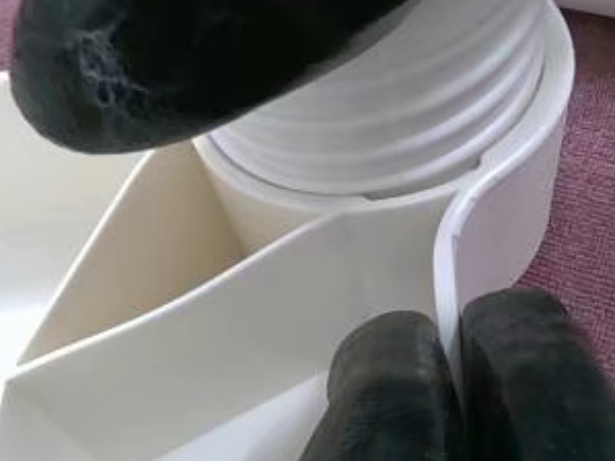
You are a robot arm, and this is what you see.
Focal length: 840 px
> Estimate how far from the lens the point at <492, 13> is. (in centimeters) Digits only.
9.7
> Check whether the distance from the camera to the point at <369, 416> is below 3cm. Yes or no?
no
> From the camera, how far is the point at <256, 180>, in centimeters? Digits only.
12.1
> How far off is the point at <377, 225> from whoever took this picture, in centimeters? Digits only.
11.5
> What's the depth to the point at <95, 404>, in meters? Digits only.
0.134
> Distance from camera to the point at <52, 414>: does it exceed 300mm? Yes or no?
no
